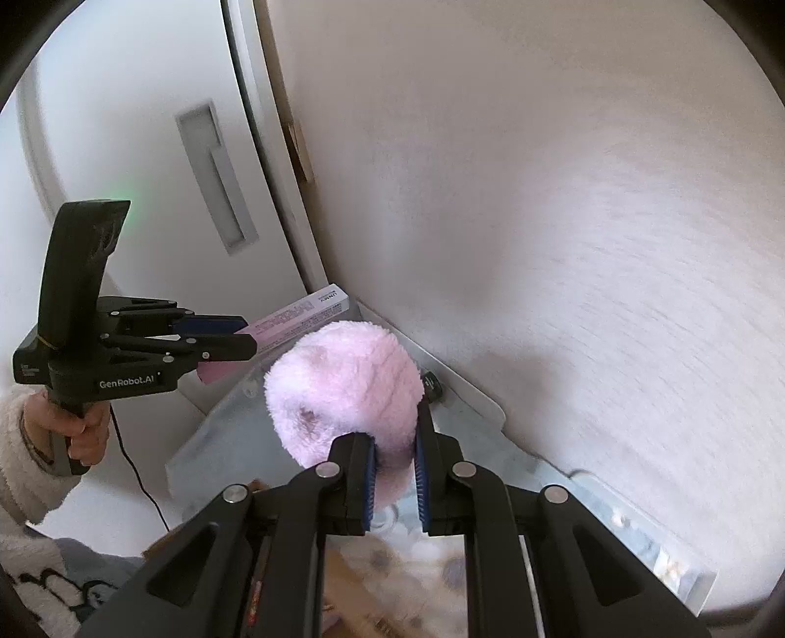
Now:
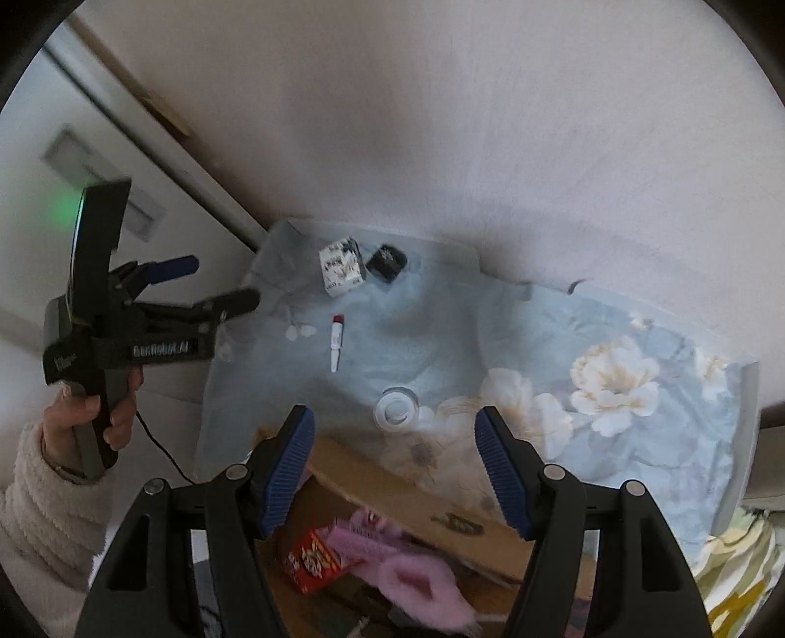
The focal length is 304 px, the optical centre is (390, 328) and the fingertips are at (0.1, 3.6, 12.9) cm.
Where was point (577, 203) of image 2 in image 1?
[607, 413]
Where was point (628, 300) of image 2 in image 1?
[615, 498]
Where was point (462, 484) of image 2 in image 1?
[402, 598]
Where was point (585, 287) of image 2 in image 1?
[584, 477]
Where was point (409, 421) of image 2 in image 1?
[384, 530]
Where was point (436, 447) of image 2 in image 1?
[395, 560]
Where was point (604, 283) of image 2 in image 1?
[602, 479]
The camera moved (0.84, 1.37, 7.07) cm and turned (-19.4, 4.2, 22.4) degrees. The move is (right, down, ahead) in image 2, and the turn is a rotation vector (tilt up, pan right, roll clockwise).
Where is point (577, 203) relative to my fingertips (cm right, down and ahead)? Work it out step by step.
In image 1: (607, 413)
Lens distortion: too large to triangulate
Depth: about 16.8 cm
Right of the camera: about 12.9 cm
Down from the camera: about -8.7 cm
Offset = (right, down, depth) - fingertips = (12.9, -8.7, 16.8) - (0.1, 3.6, 12.9) = (12.8, -12.3, 3.9) cm
Is that point where the fingertips would close? no
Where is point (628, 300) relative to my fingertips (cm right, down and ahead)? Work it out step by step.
In image 1: (615, 498)
Lens distortion: too large to triangulate
Depth: about 21.8 cm
Right of the camera: about 22.2 cm
Down from the camera: about -2.7 cm
Offset = (right, down, depth) - fingertips = (22.2, -2.7, 21.8) - (0.1, 3.6, 12.9) = (22.1, -6.3, 8.9) cm
Is that point where the fingertips would close? no
